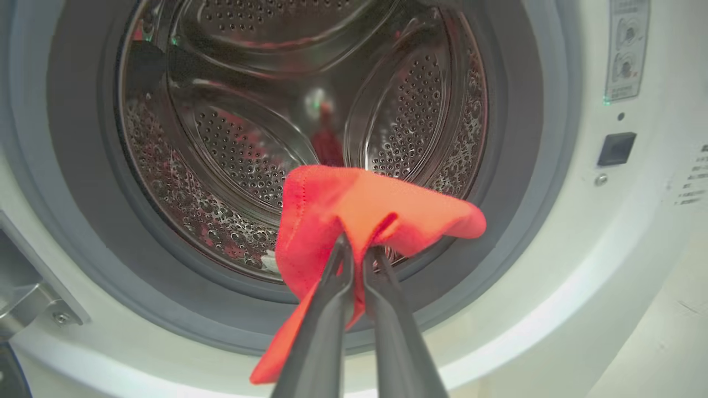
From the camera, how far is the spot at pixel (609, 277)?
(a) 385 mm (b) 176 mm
b

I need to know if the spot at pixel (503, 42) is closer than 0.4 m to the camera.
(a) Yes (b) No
a

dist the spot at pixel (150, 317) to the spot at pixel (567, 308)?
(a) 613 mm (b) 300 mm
b

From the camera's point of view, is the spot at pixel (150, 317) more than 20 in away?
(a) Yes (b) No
b

